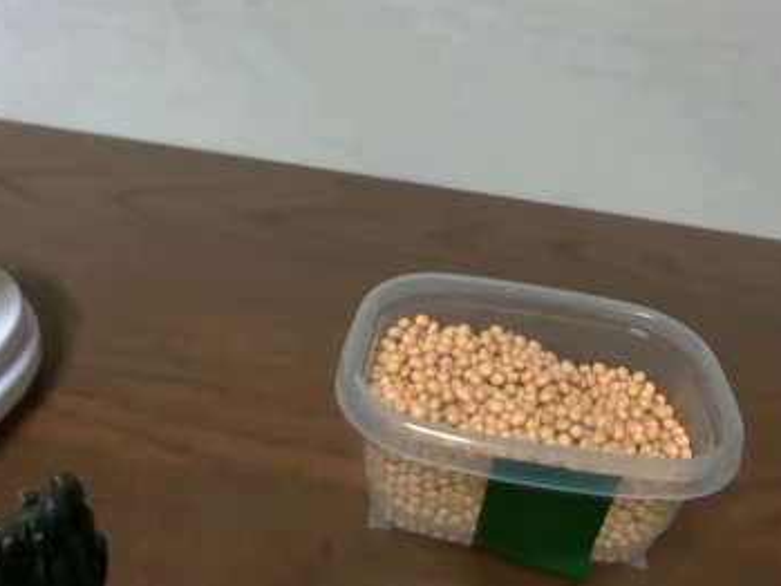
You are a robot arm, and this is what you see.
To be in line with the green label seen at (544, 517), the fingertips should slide 37 millimetres right.
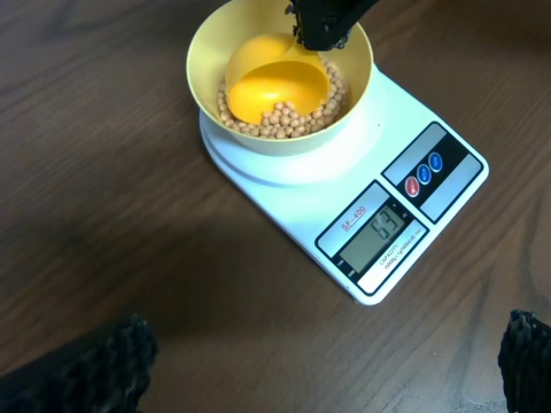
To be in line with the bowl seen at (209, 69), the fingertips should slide 85 millimetres left.
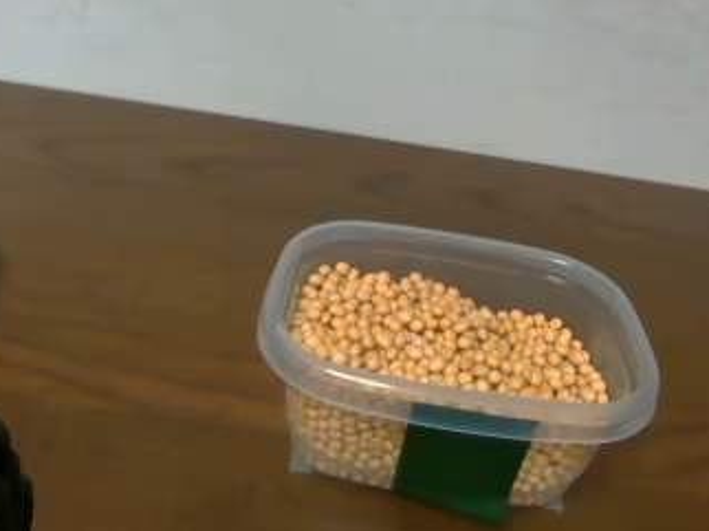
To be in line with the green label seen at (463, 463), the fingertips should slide 37 millimetres right.
